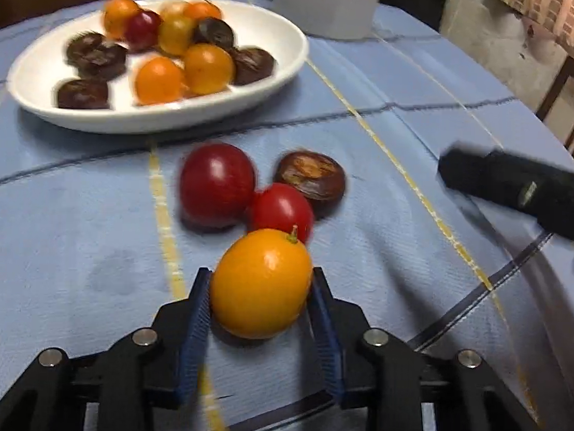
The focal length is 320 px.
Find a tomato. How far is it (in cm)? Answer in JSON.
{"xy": [279, 207], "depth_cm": 13.7}
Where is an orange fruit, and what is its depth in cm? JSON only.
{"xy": [259, 289], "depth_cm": 10.2}
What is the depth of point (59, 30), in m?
0.249
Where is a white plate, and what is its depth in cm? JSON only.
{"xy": [40, 66], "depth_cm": 22.1}
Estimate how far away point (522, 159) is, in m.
0.081
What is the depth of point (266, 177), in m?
0.184
